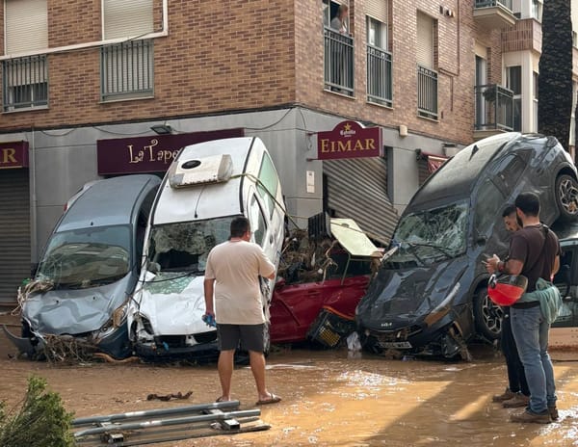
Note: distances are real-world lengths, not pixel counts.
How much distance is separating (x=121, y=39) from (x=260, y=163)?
5.31 meters

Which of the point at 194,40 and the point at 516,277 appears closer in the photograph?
the point at 516,277

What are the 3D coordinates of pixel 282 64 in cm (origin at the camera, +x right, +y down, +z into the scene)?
(-11, -271, 1495)

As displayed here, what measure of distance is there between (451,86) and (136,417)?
15.8 metres

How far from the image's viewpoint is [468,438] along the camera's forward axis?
652cm

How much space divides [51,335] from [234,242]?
13.4ft

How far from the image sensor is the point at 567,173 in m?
13.2

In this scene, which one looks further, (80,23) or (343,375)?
(80,23)

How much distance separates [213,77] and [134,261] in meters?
4.80

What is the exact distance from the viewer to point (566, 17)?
14.8 m

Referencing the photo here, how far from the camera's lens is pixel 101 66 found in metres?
16.9

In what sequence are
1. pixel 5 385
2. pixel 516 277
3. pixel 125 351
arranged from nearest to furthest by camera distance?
pixel 516 277
pixel 5 385
pixel 125 351

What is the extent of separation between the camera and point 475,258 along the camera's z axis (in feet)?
37.0

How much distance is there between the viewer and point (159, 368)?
10719mm

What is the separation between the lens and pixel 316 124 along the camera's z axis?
15414 mm

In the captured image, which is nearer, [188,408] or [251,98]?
[188,408]

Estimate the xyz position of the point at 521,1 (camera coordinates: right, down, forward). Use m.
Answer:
(6.57, -6.27, 24.86)

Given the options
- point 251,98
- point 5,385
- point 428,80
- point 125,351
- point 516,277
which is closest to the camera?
point 516,277

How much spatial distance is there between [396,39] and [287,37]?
427 centimetres

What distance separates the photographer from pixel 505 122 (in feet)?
75.0

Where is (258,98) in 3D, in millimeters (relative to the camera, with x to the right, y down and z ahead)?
(-525, -2159, 15234)

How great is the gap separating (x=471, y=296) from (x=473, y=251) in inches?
26.8

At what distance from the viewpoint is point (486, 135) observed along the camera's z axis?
22.0 metres
